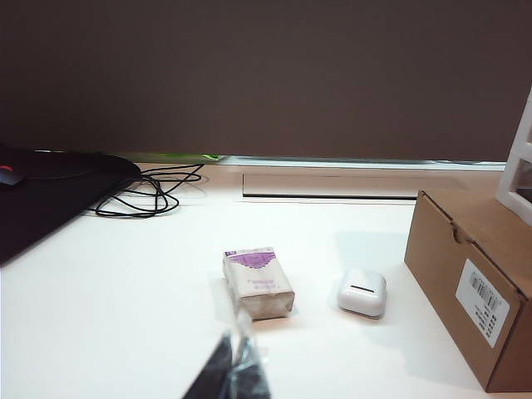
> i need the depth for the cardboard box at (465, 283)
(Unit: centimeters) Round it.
32 centimeters
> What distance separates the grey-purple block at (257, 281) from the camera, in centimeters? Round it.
35 centimeters
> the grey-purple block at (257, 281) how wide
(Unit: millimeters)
53 millimeters
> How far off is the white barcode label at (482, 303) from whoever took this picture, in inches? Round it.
12 inches
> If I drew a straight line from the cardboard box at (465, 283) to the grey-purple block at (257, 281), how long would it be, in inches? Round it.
7 inches
